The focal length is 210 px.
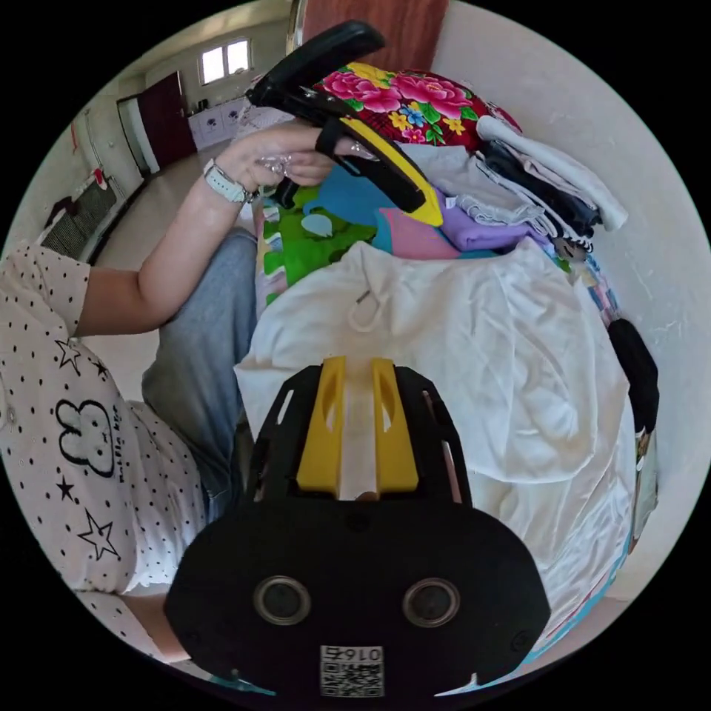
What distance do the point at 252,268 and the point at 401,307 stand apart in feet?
0.81

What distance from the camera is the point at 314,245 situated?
265 millimetres

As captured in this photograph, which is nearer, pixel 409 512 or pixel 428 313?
pixel 409 512

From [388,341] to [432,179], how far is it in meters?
0.33

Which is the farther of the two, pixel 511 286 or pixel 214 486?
pixel 214 486

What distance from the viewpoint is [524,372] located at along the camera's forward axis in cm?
18.7

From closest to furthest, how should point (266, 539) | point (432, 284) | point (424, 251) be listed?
point (266, 539), point (432, 284), point (424, 251)

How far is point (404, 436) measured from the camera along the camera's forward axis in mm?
74

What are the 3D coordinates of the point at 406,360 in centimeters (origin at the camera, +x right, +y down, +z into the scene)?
(4.8, -0.1, 20.0)

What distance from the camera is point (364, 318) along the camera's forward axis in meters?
0.22

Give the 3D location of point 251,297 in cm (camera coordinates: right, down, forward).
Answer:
(-17.6, -10.5, 30.9)

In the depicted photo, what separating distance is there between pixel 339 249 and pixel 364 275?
78 millimetres

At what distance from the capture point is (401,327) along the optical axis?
218 mm

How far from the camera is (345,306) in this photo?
0.728 feet

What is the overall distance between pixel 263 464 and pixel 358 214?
365mm

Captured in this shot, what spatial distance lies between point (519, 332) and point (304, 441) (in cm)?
26.7

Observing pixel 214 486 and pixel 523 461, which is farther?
pixel 214 486

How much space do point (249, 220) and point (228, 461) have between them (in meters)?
0.51

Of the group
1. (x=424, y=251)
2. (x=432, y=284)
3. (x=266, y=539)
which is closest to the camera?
(x=266, y=539)

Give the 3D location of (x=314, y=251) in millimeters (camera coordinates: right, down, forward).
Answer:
(-60, -152, 262)

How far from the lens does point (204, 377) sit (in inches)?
11.76

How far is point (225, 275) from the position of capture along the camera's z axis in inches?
10.88

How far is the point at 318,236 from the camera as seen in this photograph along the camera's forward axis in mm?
273
